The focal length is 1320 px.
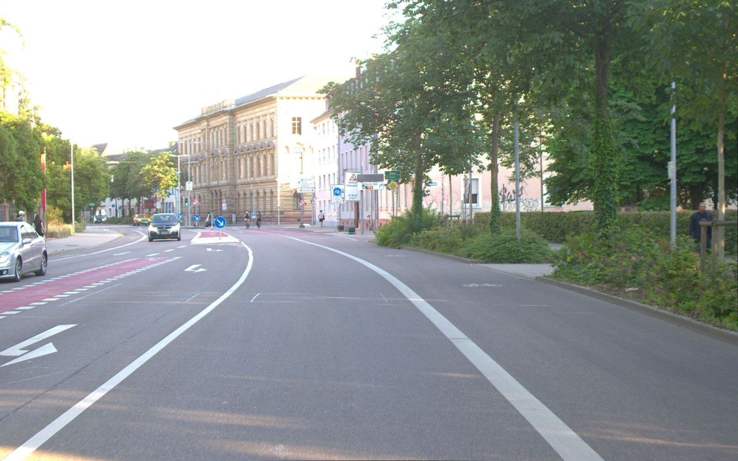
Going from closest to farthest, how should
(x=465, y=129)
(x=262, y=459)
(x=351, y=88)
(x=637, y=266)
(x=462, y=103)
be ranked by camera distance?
1. (x=262, y=459)
2. (x=637, y=266)
3. (x=462, y=103)
4. (x=465, y=129)
5. (x=351, y=88)

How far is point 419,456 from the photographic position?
8267 mm

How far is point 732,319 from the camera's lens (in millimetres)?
16894

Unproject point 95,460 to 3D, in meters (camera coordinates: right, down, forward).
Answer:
(-1.67, 1.43, 8.10)

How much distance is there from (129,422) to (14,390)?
82.6 inches

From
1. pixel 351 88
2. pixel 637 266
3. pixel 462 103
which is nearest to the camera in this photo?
pixel 637 266

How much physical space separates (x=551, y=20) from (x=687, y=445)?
736 inches

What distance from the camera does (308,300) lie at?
73.2 feet

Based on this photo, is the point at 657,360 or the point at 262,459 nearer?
the point at 262,459

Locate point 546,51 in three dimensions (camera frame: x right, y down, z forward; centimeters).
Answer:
(378, -365, 2775)

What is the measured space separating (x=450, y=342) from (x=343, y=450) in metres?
7.15

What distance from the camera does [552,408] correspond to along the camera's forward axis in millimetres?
10354

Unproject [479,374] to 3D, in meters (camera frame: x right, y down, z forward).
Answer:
(1.06, 1.40, 12.44)

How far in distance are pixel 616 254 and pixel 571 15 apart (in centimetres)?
491

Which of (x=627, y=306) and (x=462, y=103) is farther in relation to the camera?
(x=462, y=103)

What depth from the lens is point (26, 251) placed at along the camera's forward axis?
1192 inches

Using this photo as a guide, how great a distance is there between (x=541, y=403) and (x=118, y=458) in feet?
12.6

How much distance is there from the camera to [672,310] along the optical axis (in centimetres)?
1899

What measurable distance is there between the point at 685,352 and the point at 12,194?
5690 cm

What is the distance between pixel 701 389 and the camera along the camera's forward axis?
11661 millimetres

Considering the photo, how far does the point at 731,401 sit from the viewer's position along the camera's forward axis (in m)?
11.1

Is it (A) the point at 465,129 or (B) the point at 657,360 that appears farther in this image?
(A) the point at 465,129

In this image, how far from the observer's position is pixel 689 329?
17.3 metres
